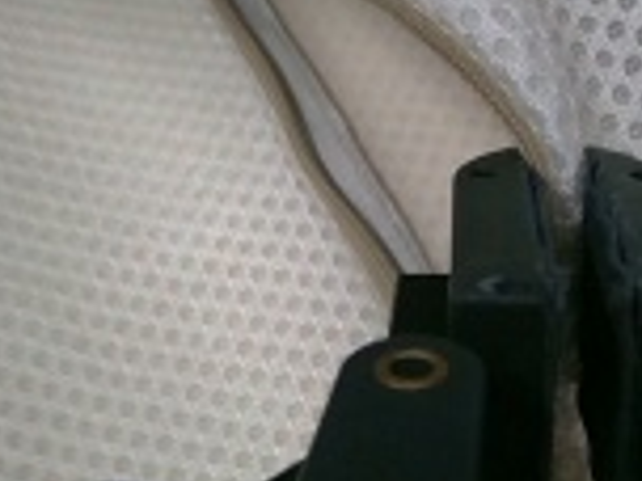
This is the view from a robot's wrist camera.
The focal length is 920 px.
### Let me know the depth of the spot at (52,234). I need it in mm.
The depth is 159 millimeters.

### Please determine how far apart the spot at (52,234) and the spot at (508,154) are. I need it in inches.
3.4 inches

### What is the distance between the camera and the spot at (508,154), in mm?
101 millimeters or so.

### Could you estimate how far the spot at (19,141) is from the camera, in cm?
I'd say 17.0 centimeters.

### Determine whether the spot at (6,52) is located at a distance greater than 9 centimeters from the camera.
yes

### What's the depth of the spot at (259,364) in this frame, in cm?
About 13.5 centimeters from the camera.

